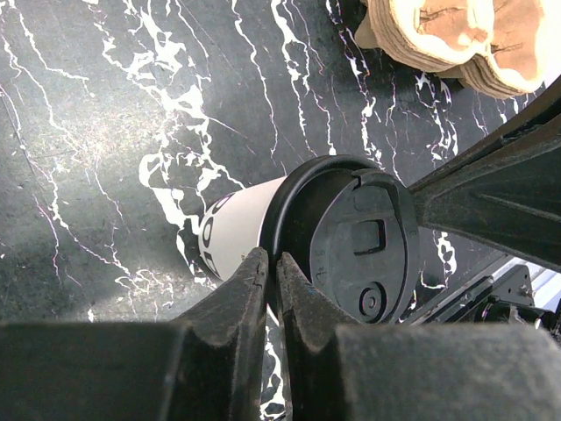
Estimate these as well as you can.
Point column 78, row 228 is how far from the camera? Answer in a sentence.
Answer: I'd say 217 mm.
Where along the depth axis is point column 401, row 72, counting from the camera? Tell me briefly.
Answer: Looks like 360 mm.
How far is point column 202, row 250 from where the picture was taken? Tell me briefly.
Answer: Close to 243 mm.
In this picture, how far from the camera is point column 228, row 89? Answer in a sentence.
Answer: Point column 228, row 89 sits about 266 mm away.
If I'm looking through this camera, how far away is point column 495, row 76? Tell me briefly.
Answer: Maybe 330 mm.
